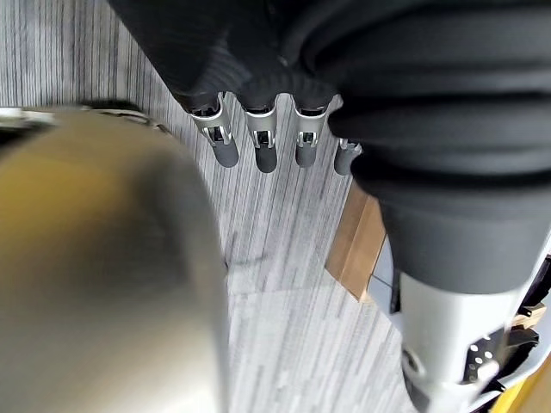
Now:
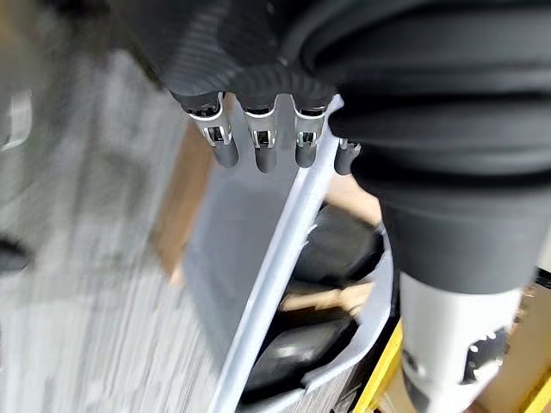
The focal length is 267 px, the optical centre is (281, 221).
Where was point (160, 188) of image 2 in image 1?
[341, 228]
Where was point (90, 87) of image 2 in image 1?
[312, 168]
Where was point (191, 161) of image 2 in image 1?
[371, 208]
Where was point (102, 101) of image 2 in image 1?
[317, 175]
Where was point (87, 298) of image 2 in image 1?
[289, 310]
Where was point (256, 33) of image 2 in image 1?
on the gripper
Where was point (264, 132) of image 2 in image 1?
on the gripper
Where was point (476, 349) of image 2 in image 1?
on the gripper
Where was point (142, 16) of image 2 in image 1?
on the gripper
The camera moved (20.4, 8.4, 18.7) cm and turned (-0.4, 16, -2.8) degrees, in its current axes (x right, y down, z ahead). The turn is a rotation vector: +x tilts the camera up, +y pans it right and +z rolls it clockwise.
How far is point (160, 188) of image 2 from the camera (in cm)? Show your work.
Match in image 1: (341, 228)
Lens distortion: small
With the camera's turn undone = (341, 228) rotated by (0.4, -16, 2.8) degrees = (265, 227)
Shift in x = 265 − 160 = 105 px
Pixels from centre = 265 − 281 = -16 px
Depth = (focal length × move right − pixels from centre × move ahead) / shift = (267 × 20.4 − (-16) × 18.7) / 105 = (5446.8 − (-299.2)) / 105 = 5746 / 105 = 54.7 cm
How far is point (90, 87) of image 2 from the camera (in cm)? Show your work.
Match in image 1: (312, 168)
Lens distortion: small
With the camera's turn undone = (312, 168) rotated by (0.4, -16, 2.8) degrees = (240, 166)
Shift in x = 240 − 90 = 150 px
Pixels from centre = 240 − 281 = -41 px
Depth = (focal length × move right − pixels from centre × move ahead) / shift = (267 × 20.4 − (-41) × 18.7) / 150 = (5446.8 − (-766.7)) / 150 = 6213.5 / 150 = 41.4 cm
